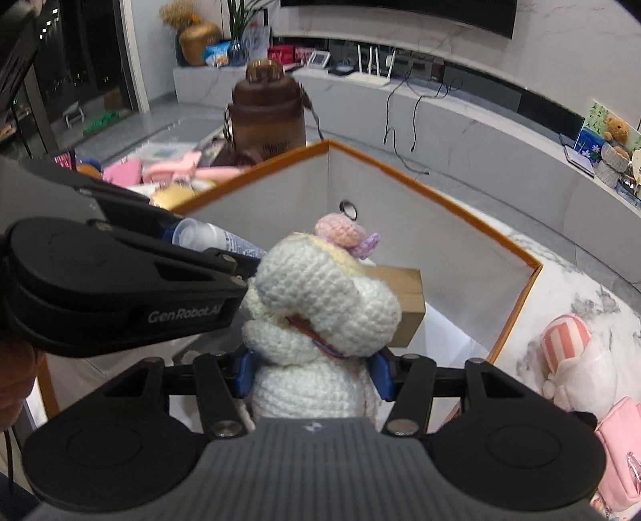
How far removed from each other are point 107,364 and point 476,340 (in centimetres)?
34.6

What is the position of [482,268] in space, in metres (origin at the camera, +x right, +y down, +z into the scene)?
(0.128, -0.001, 0.207)

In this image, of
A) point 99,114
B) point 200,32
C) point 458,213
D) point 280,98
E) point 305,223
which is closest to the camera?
point 458,213

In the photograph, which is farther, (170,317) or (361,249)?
(361,249)

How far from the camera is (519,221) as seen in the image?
1032 mm

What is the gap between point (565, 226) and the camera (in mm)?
955

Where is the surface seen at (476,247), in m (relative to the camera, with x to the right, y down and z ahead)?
(0.120, -0.017, 0.203)

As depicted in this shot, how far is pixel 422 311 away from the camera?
0.207 meters

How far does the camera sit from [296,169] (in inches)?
10.09

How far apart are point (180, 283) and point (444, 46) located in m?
1.525

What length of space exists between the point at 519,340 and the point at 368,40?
156.0cm

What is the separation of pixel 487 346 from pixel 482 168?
1122 millimetres

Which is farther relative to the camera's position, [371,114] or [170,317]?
[371,114]

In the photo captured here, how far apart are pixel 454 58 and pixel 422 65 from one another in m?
0.168

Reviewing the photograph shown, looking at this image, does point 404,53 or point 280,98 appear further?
point 404,53

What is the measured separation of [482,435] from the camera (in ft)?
0.162

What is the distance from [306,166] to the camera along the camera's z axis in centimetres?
26.3

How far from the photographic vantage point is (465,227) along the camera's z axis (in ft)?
0.665

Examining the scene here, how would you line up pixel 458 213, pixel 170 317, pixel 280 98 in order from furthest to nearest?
pixel 280 98 > pixel 458 213 > pixel 170 317

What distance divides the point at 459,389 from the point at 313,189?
0.243 meters

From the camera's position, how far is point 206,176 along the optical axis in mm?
389

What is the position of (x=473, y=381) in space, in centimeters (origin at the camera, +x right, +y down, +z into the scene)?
(4.4, 3.2, 7.3)

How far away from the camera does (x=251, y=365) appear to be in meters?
0.111
